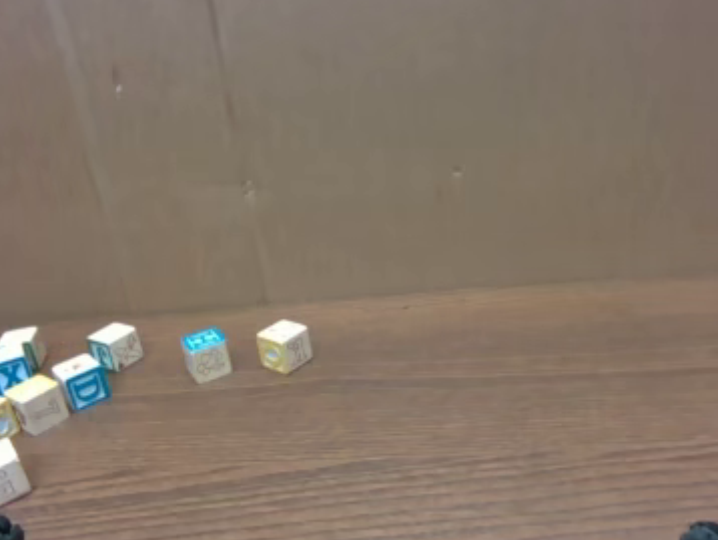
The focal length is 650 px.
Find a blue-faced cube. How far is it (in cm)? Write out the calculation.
Location: (81, 374)
Edge pixels: (72, 359), (95, 404)
Size in pixels = sqrt((95 - 72)^2 + (404 - 359)^2) = 51 px
True size: about 3.9 cm
Distance = focal length * true size / size in pixels = 650 * 3.9 / 51 = 49.7 cm
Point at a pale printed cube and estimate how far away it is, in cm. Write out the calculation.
Location: (37, 398)
Edge pixels: (28, 381), (51, 426)
Size in pixels = sqrt((51 - 28)^2 + (426 - 381)^2) = 51 px
True size: about 3.7 cm
Distance = focal length * true size / size in pixels = 650 * 3.7 / 51 = 47.2 cm
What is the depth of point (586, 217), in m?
0.58
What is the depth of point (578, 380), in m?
0.46
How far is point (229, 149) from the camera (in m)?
0.59
